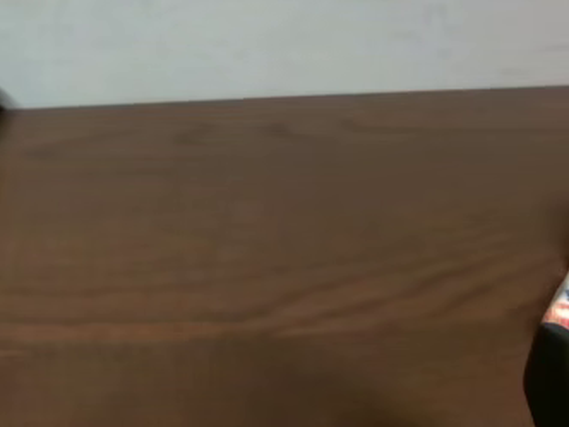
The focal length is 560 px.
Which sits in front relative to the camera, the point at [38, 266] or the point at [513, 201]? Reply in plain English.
Of the point at [38, 266] and the point at [513, 201], the lower depth value goes to the point at [38, 266].

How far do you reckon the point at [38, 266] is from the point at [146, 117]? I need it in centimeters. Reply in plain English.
Going straight from the point at [38, 266] to the point at [146, 117] covers 24.1 cm.

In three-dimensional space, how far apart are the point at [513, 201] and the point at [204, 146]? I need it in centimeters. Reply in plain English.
The actual distance between the point at [513, 201] and the point at [204, 146] is close to 26.7 cm.

